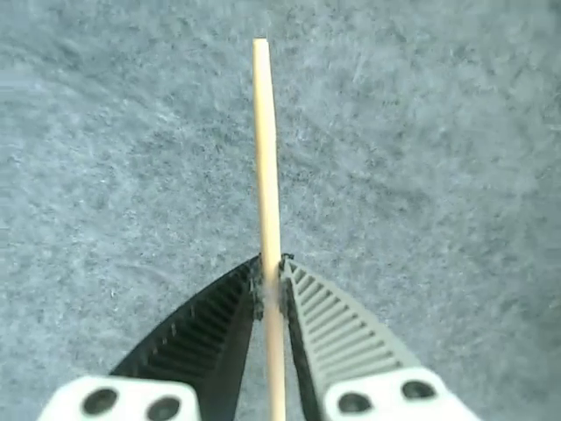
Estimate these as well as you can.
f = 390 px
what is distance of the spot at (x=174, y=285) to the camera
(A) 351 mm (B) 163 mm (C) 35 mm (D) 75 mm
B
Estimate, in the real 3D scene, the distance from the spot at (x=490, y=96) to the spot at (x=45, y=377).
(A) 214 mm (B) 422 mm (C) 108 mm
A
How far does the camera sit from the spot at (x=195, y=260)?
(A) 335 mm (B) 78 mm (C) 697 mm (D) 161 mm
D
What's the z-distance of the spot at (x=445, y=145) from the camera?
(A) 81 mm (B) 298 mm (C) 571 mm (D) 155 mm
D
